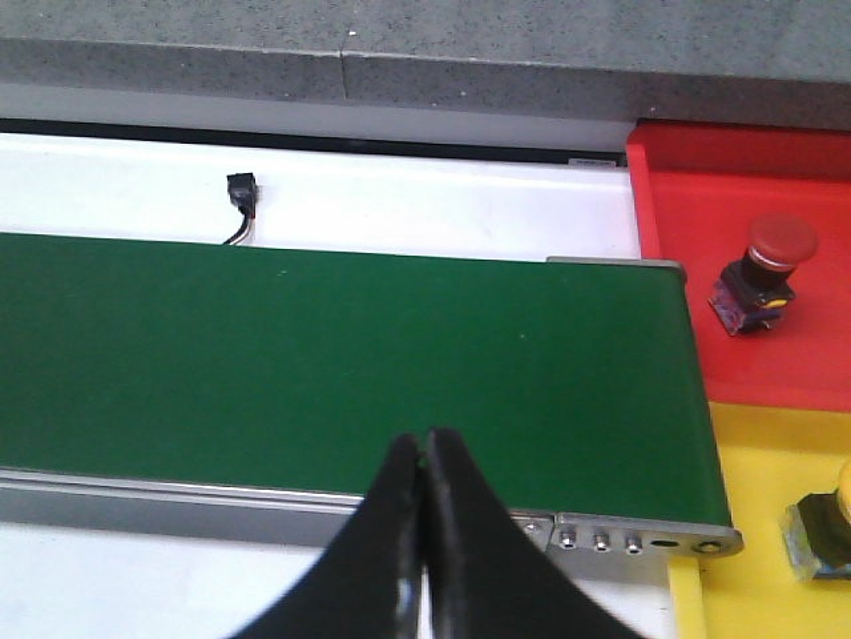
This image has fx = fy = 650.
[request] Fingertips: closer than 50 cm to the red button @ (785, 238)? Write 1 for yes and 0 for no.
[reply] 1
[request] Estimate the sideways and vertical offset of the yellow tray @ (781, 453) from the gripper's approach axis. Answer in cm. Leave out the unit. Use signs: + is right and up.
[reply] [19.9, -13.9]
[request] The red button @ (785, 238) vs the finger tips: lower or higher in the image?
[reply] higher
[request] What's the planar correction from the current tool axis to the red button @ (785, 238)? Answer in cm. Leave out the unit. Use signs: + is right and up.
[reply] [20.1, -2.6]
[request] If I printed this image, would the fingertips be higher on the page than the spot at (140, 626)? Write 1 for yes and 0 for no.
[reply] 1
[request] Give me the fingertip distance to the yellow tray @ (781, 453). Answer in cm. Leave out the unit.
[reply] 33.1
